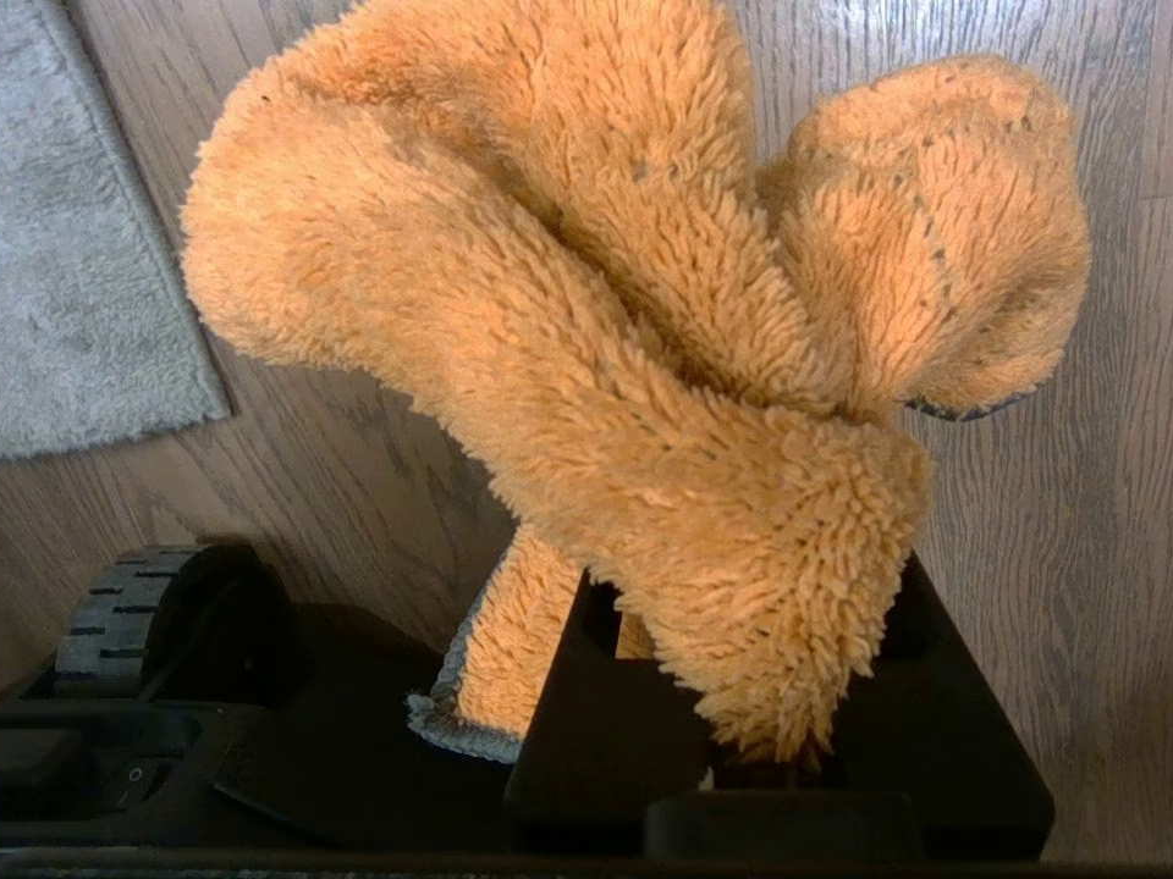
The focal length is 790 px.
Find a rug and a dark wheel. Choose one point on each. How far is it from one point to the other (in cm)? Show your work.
Rug: pixel (45, 346), depth ≈ 43.6 cm
Dark wheel: pixel (159, 584), depth ≈ 43.3 cm
Difference in the image plane ≈ 14.8 cm
Depth difference = 43.6 - 43.3 = 0.3 cm
Total distance = sqrt(difference in the image plane^2 + depth difference^2) = sqrt(14.8^2 + 0.3^2) = 14.8 cm
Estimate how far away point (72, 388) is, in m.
0.446
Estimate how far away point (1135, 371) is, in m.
0.449
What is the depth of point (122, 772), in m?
0.339
